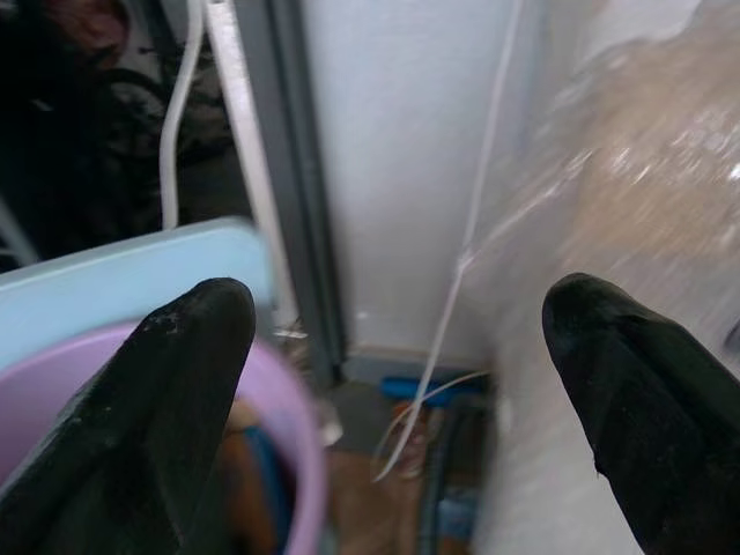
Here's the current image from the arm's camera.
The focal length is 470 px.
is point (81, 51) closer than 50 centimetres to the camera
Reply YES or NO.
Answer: NO
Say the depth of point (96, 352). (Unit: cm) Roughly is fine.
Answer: Point (96, 352) sits about 43 centimetres away.
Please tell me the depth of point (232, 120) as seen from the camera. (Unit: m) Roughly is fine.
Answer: Depth: 0.85 metres.
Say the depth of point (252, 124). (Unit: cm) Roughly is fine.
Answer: The camera is 83 centimetres from point (252, 124).
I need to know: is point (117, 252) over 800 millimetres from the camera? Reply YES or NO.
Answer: NO
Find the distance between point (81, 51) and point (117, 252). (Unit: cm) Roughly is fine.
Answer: Approximately 86 centimetres.
